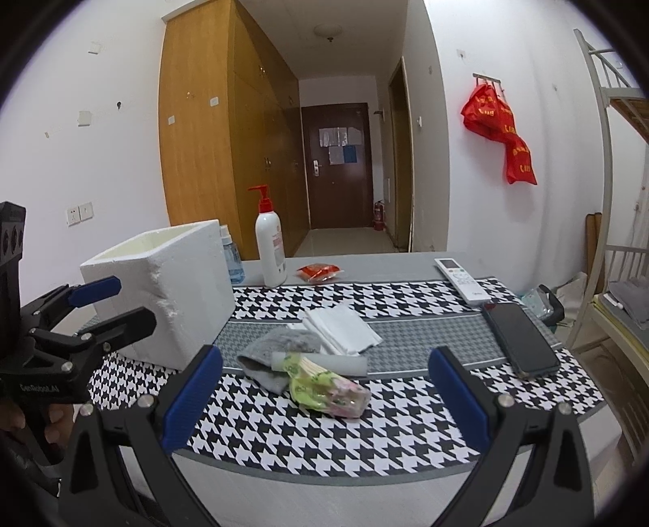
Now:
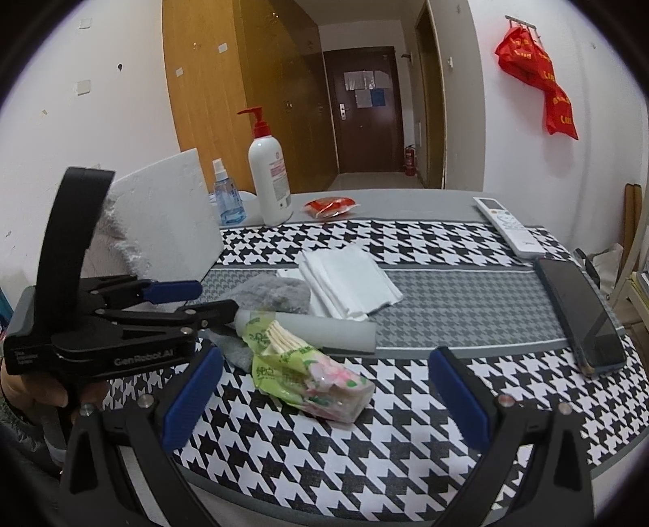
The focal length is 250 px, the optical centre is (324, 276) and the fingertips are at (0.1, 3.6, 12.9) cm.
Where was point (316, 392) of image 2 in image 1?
[338, 396]
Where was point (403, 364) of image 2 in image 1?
[386, 381]
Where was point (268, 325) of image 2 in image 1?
[299, 359]
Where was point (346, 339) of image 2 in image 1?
[348, 368]
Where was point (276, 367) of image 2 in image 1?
[308, 385]
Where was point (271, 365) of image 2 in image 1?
[304, 384]
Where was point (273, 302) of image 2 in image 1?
[297, 346]
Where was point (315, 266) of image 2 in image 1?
[317, 321]
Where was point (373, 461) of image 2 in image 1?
[377, 439]
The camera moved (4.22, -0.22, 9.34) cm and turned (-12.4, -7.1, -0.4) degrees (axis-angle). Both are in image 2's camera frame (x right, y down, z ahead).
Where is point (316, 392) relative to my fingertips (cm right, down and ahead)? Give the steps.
Same point in image 1: (338, 396)
Lens distortion: too large to triangulate
Estimated depth ≈ 12.6 cm
Right of the camera ≈ -0.5 cm
Down from the camera ≈ 6.4 cm
Offset = (right, down, depth) − fingertips = (-0.5, 6.4, 12.6) − (0.1, 3.6, 12.9) = (-0.6, 2.8, -0.3) cm
If I closed now, would that point be between the fingertips? no
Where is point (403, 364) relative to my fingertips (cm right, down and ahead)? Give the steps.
Same point in image 1: (386, 381)
Lens distortion: too large to triangulate
Estimated depth ≈ 16.6 cm
Right of the camera ≈ 5.7 cm
Down from the camera ≈ 6.4 cm
Offset = (right, down, depth) − fingertips = (5.7, 6.4, 16.6) − (0.1, 3.6, 12.9) = (5.6, 2.8, 3.7) cm
If I closed now, would that point be between the fingertips? no
